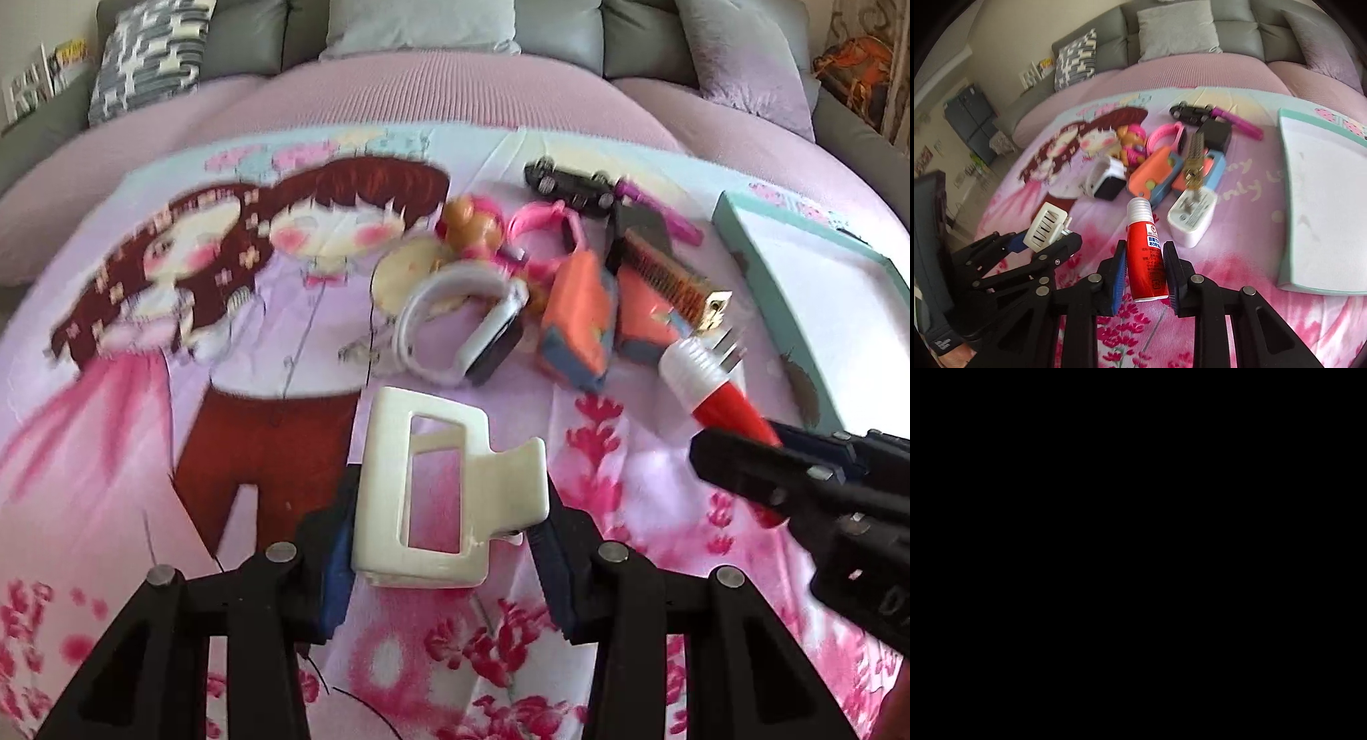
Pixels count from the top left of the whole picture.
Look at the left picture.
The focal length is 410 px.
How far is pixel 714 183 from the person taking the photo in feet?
1.100

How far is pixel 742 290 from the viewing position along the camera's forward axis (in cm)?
24.0

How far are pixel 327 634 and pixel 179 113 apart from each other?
883 mm

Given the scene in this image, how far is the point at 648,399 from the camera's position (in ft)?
0.610

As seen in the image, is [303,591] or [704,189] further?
[704,189]

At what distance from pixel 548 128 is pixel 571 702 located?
501 millimetres

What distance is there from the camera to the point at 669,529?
0.483ft

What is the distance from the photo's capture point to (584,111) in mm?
453

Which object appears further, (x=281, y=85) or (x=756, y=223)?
(x=281, y=85)

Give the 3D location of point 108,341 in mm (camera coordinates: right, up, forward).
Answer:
(-218, 18, 191)

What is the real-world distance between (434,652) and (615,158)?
409 mm

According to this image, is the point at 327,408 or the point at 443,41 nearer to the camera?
the point at 327,408

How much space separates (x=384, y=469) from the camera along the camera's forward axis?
98 mm

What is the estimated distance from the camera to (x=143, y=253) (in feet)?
0.773

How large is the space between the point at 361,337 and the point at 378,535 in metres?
0.129

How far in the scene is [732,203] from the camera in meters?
0.268

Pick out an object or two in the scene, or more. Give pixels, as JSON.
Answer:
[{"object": "bed", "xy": [77, 479]}]

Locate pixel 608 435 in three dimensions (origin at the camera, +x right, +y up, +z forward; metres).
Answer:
(0.069, -0.030, 0.174)
